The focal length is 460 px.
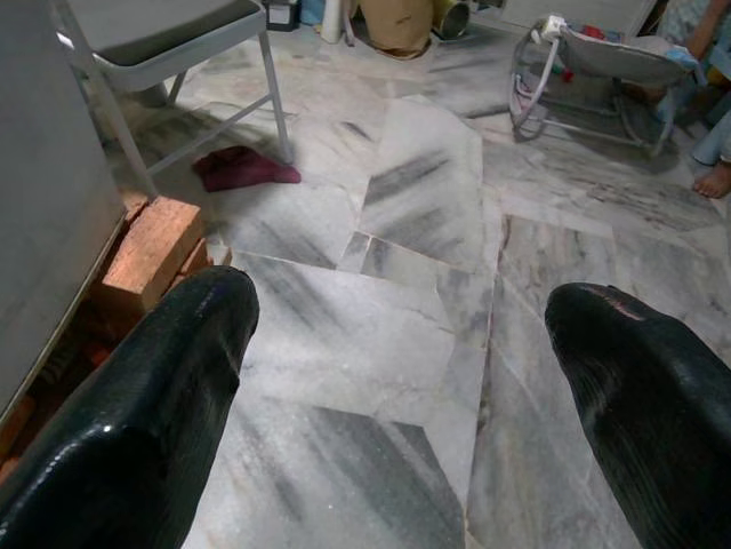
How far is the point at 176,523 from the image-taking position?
6.7 centimetres

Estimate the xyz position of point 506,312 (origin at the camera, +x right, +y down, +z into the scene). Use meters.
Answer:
(0.308, 0.095, 1.011)

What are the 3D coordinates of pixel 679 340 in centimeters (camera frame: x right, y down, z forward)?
(4.7, 1.1, 7.0)

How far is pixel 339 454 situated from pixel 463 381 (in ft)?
0.902

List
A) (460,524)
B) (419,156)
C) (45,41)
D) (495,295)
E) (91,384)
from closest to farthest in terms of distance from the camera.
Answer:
(91,384) → (45,41) → (460,524) → (495,295) → (419,156)

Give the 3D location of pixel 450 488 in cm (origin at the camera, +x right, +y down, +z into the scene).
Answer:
(14.3, 36.5, 77.2)

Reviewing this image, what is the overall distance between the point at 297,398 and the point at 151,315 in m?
0.791

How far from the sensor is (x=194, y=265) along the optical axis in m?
0.841

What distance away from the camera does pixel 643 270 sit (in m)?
1.170

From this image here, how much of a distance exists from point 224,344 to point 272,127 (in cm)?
133.3

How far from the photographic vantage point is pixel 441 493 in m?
0.766

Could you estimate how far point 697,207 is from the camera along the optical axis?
138.1 centimetres

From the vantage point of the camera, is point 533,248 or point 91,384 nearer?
point 91,384

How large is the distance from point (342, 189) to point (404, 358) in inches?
19.45

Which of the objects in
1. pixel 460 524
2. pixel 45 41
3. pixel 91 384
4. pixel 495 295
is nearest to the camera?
pixel 91 384

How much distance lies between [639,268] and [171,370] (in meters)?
1.324

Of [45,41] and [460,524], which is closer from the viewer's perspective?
[45,41]

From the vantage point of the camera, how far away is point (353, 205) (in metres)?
1.162

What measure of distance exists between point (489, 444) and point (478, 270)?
1.311 feet

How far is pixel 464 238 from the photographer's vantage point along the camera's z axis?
1.141 metres

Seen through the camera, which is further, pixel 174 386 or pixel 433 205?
pixel 433 205

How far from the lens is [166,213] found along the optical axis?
31.28 inches

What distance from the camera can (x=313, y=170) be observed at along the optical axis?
4.024 ft
